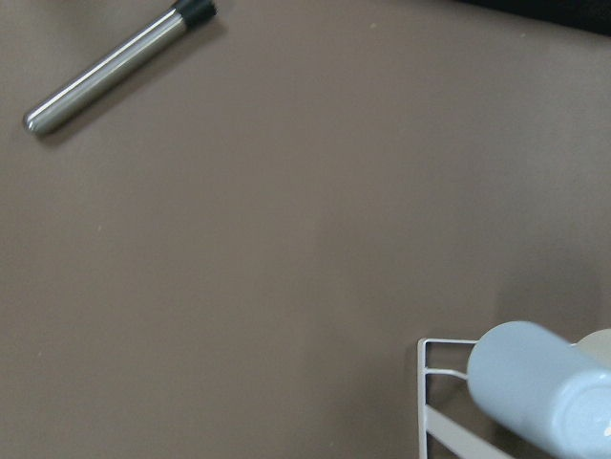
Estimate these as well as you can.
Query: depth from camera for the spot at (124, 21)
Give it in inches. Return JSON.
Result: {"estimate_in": 14.7}
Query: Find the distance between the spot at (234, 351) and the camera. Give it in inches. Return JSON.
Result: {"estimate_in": 13.9}
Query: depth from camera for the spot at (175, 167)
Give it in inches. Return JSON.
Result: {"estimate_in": 14.4}
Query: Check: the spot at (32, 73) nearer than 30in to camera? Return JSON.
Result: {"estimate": true}
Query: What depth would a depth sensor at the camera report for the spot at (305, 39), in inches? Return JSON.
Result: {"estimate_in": 15.4}
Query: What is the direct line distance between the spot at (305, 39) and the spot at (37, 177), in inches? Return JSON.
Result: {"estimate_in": 9.9}
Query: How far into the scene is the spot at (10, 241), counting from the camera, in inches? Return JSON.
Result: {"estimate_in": 13.6}
